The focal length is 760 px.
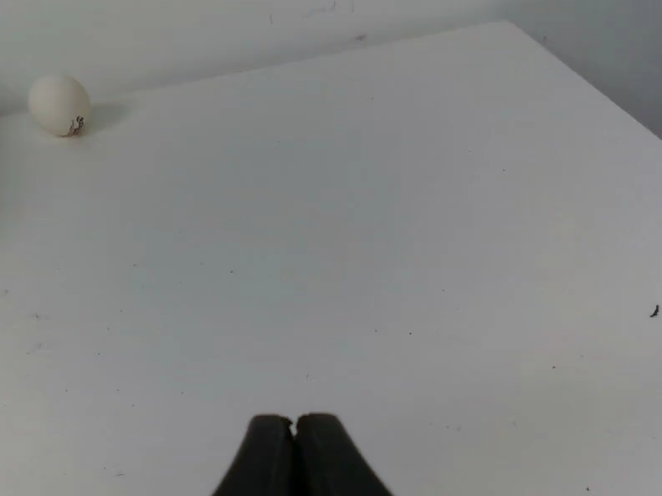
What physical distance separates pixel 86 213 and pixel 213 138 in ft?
0.348

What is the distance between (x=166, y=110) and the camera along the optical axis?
0.540 meters

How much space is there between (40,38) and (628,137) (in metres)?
0.398

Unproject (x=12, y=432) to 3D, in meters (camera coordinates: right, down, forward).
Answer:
(-0.132, 0.077, 0.306)

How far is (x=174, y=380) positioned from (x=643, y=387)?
192mm

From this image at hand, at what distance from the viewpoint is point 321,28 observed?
1.950 ft

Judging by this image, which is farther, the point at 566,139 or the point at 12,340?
the point at 566,139

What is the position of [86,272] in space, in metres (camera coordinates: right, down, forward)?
(-0.129, 0.013, 0.391)

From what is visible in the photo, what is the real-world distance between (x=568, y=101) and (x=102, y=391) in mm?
354

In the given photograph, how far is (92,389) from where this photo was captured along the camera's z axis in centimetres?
32.4

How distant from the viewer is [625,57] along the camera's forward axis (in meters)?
0.682

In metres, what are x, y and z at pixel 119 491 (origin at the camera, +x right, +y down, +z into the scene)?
(-0.080, 0.092, 0.280)

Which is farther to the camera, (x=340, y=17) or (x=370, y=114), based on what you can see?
(x=340, y=17)

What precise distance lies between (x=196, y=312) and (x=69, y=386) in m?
0.069

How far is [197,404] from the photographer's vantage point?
12.36 inches

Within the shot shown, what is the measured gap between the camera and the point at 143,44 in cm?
56.2

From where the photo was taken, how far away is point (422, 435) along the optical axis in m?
0.296

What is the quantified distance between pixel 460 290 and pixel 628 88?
1.390 feet

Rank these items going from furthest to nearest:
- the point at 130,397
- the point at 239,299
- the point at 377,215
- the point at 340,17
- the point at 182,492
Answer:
1. the point at 340,17
2. the point at 377,215
3. the point at 239,299
4. the point at 130,397
5. the point at 182,492

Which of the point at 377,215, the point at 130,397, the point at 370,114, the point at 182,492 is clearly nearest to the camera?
the point at 182,492

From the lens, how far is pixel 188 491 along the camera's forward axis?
0.916 feet

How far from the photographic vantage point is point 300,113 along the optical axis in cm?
52.4

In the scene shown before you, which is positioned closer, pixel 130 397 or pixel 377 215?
pixel 130 397
